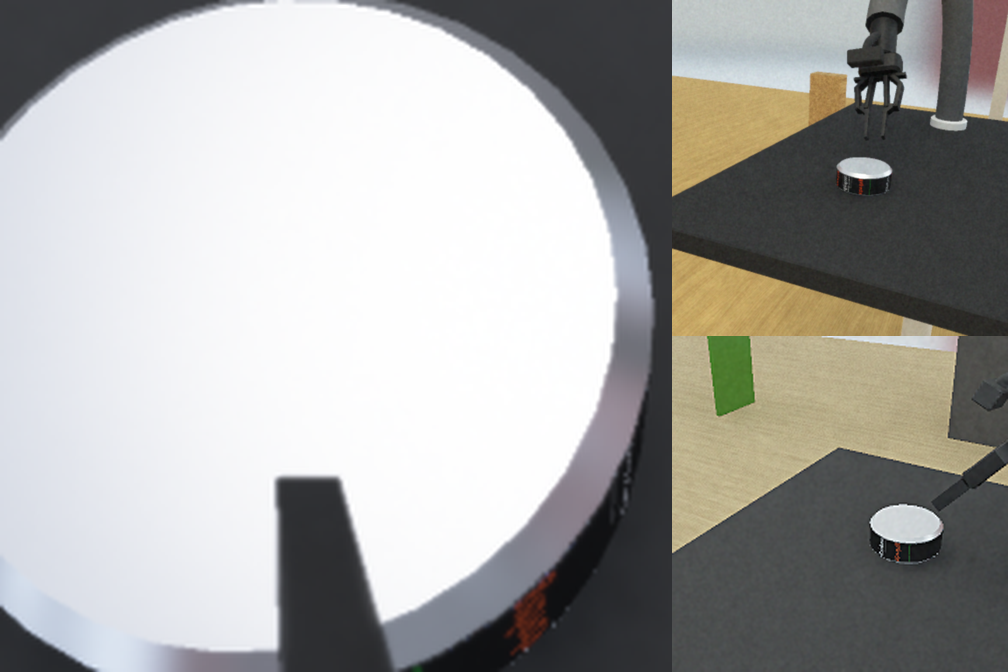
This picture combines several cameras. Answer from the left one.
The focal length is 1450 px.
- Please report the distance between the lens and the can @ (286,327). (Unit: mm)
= 156
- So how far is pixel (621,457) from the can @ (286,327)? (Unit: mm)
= 37
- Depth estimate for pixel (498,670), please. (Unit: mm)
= 168
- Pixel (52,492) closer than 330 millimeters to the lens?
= Yep
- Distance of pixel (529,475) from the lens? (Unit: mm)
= 146
